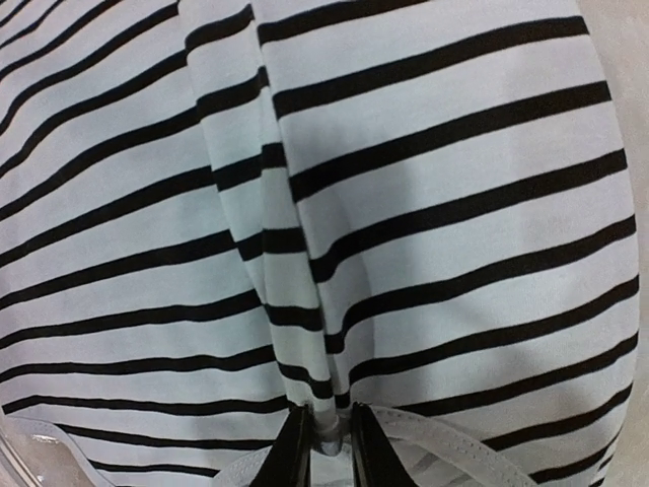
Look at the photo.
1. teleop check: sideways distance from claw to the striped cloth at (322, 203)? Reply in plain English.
Best guess: 0.2 centimetres to the left.
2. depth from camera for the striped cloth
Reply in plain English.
Roughly 8.3 centimetres from the viewpoint.
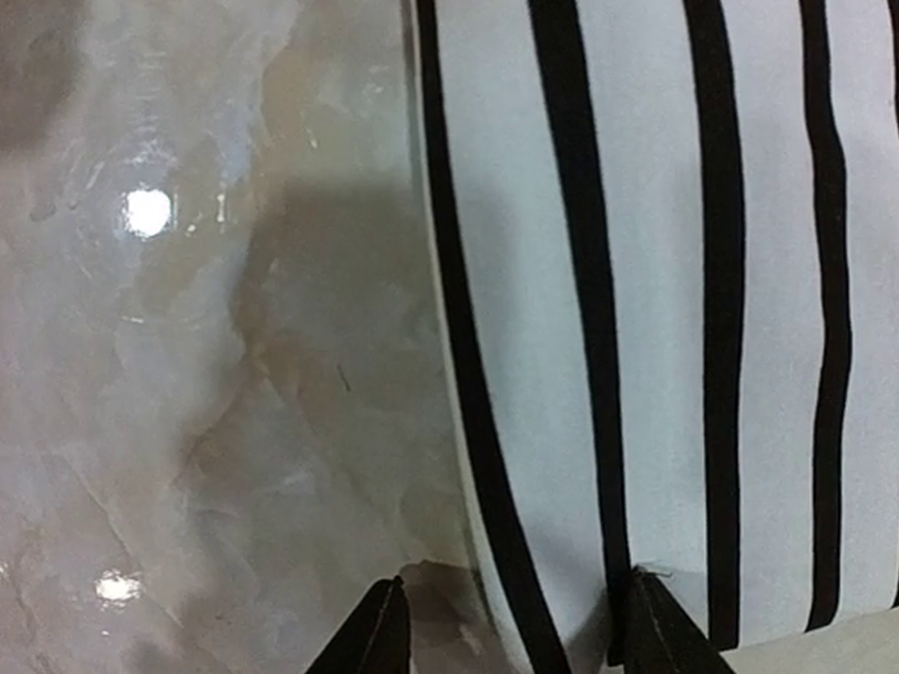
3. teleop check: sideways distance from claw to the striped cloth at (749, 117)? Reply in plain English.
Best guess: 3.9 centimetres to the right.
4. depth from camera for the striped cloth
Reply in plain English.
Roughly 9.2 centimetres from the viewpoint.
